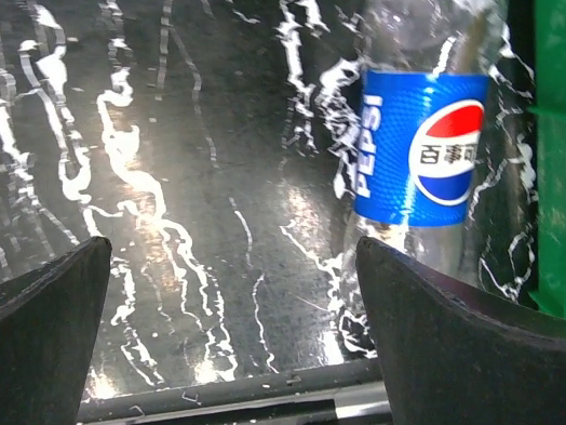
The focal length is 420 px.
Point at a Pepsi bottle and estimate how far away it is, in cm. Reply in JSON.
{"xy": [435, 10], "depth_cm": 19.7}
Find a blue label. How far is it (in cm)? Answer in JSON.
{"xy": [421, 120], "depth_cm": 20.4}
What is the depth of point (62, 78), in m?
0.26
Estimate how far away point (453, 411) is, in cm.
8.3
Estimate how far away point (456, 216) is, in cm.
22.1
